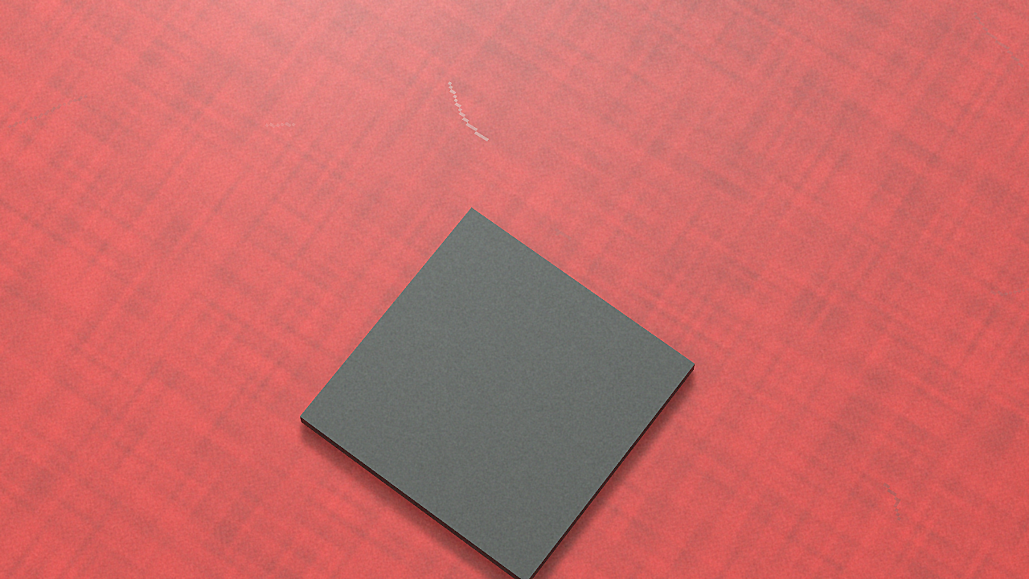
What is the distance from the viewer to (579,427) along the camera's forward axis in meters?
0.518

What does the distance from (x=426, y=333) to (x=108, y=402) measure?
66mm

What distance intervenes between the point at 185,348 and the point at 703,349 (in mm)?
106

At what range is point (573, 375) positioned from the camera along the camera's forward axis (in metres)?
0.522

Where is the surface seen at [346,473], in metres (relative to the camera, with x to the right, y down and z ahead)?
(-0.034, 0.037, 0.519)

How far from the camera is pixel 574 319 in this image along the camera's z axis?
526 millimetres

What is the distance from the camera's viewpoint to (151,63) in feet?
1.808

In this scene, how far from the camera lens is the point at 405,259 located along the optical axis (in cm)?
53.5

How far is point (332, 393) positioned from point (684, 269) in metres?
0.077

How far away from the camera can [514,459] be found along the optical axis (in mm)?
516

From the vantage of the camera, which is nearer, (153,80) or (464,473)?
(464,473)

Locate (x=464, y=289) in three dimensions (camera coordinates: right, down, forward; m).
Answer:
(-0.010, 0.000, 0.529)

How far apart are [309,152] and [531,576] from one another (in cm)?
10.3

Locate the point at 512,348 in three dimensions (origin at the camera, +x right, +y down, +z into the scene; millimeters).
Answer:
(0, 12, 524)

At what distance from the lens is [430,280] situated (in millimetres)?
529

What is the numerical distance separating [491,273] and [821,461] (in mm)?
77

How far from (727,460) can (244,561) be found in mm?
99

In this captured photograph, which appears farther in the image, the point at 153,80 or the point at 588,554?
the point at 153,80

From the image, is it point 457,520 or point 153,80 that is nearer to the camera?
point 457,520

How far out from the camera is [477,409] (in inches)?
20.46

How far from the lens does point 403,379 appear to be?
522 mm
